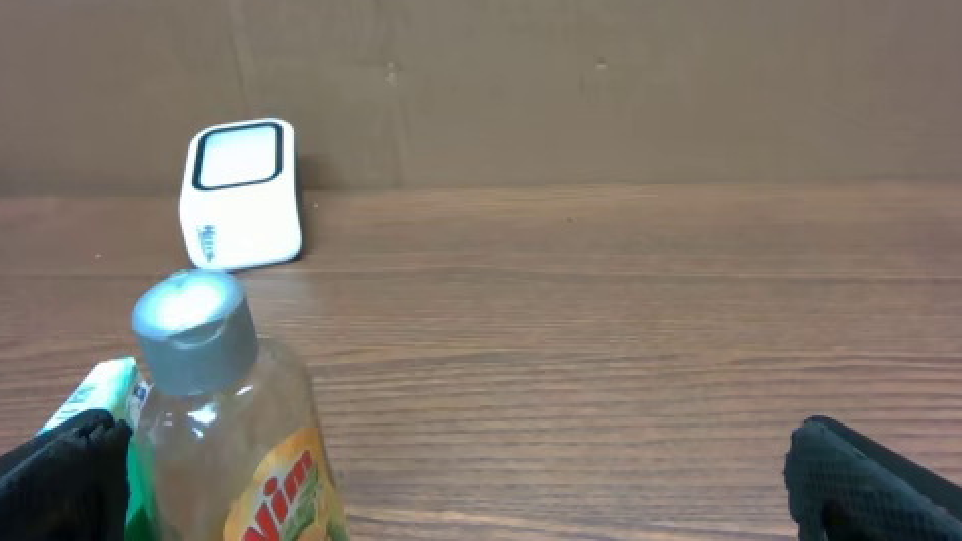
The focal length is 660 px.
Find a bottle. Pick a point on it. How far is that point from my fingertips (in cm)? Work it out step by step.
Where the fingertips would meet: at (472, 447), depth ≈ 9.5 cm
Bottle: at (229, 438), depth ≈ 18.8 cm
Forward = object depth - fingertip depth = 18.8 - 9.5 = 9.3 cm
Right of the fingertips ≈ -7.0 cm
Down from the fingertips ≈ 3.2 cm
Total distance = sqrt(forward^2 + right^2 + down^2) = sqrt(9.3^2 + (-7.0)^2 + 3.2^2) = 12.1 cm
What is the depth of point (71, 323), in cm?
48.0
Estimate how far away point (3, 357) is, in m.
0.447
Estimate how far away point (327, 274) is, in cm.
51.5
